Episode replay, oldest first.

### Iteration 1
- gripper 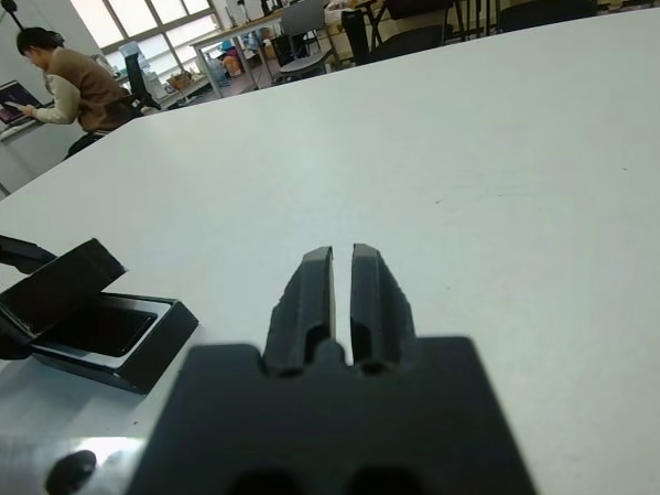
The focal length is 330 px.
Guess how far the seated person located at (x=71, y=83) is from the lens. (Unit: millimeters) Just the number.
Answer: 2170

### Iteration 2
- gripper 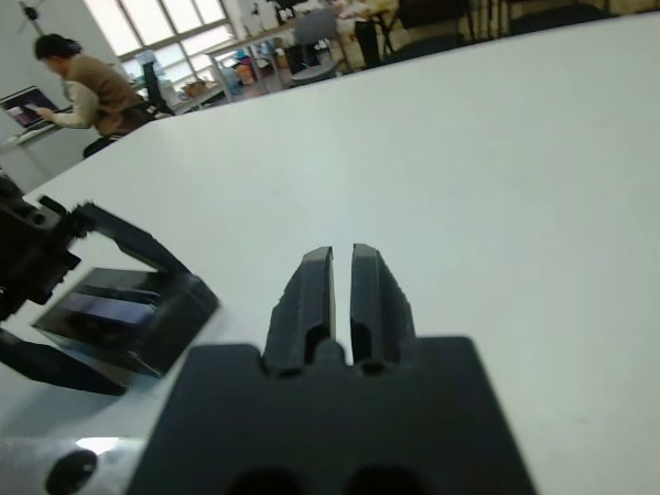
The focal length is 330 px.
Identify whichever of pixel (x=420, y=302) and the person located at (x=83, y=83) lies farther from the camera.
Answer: person located at (x=83, y=83)
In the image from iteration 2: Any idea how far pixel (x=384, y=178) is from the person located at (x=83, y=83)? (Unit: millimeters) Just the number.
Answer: 2738
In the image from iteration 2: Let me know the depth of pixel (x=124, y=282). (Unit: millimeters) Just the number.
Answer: 213
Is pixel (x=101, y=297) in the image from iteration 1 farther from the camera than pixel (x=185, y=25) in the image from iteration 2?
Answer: nope
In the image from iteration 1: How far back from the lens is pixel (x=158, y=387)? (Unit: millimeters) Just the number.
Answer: 173
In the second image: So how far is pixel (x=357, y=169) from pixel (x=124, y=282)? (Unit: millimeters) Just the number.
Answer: 208
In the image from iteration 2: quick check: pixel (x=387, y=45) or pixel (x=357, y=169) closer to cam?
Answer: pixel (x=357, y=169)
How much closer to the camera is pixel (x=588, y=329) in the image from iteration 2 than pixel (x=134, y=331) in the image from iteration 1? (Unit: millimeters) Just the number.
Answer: 59
